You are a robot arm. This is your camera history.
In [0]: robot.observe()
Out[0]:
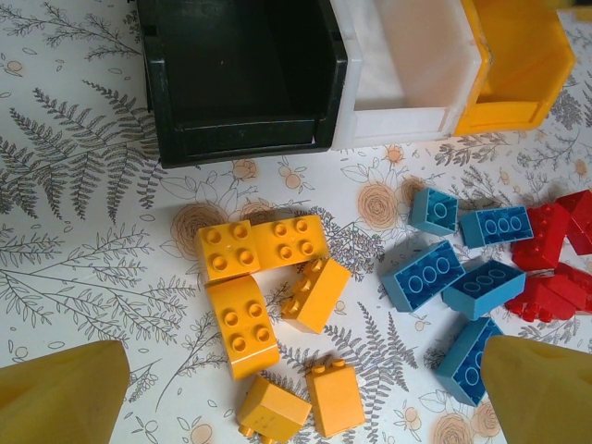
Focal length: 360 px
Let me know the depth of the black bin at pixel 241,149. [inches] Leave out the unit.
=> 9.4
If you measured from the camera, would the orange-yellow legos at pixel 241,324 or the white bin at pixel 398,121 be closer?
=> orange-yellow legos
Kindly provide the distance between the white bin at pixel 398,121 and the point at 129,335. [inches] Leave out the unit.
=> 9.6
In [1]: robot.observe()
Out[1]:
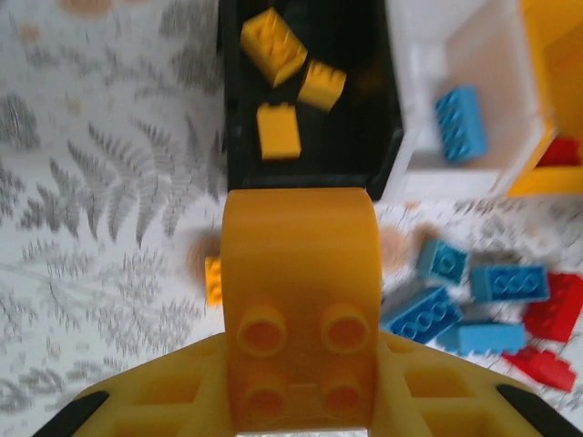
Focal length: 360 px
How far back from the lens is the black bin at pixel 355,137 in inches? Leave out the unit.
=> 11.8
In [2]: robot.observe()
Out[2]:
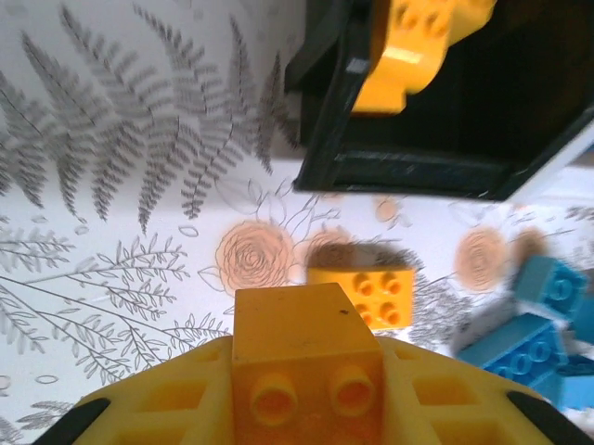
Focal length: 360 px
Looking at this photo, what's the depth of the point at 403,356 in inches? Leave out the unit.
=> 3.1
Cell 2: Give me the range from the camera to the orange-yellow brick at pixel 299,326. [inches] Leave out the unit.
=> 3.4
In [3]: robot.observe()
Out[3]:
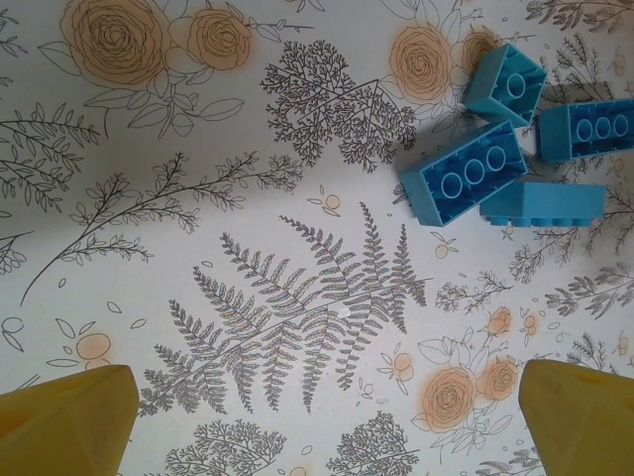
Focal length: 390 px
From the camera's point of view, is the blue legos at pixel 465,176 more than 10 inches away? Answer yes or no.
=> no
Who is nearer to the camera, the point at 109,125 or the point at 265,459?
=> point at 109,125
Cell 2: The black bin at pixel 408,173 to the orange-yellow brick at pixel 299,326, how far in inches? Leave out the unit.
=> 4.3
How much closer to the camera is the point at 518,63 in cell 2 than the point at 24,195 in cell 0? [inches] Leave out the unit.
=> 1.5
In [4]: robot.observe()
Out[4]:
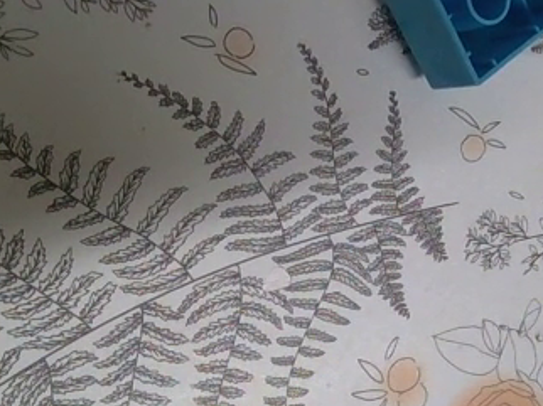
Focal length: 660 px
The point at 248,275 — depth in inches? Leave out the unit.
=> 6.4
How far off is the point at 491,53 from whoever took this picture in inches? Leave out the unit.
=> 6.2
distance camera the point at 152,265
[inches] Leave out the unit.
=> 6.1
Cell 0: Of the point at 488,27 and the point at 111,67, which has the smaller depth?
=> point at 111,67
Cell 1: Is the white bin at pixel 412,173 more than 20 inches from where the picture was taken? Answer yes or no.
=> no
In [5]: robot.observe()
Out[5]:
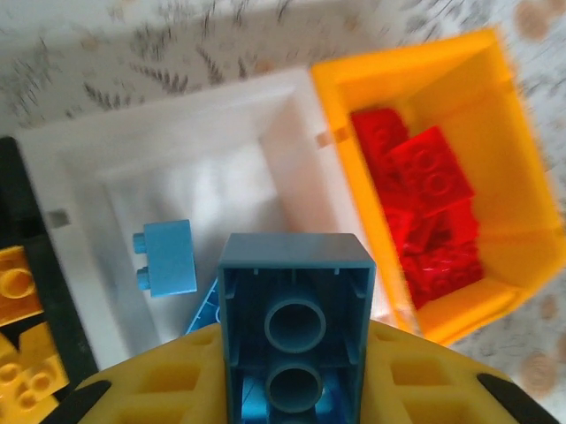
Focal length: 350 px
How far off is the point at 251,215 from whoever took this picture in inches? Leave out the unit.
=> 8.8
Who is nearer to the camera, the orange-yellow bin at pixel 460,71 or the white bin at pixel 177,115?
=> white bin
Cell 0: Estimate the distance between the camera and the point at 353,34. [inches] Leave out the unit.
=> 9.3
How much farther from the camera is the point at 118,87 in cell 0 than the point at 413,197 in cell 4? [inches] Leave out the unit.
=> 3.0
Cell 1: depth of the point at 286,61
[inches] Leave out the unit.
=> 11.6
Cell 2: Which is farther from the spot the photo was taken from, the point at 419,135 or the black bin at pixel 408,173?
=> point at 419,135
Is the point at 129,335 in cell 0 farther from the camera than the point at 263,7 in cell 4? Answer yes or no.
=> yes
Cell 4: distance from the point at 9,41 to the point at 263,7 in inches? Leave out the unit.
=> 2.2
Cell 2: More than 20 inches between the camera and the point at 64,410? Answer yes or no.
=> no
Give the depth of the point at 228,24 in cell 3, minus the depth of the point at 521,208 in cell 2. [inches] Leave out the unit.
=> -2.7
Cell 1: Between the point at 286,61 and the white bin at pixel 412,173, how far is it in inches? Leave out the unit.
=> 5.5
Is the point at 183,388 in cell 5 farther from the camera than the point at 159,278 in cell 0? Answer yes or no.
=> no
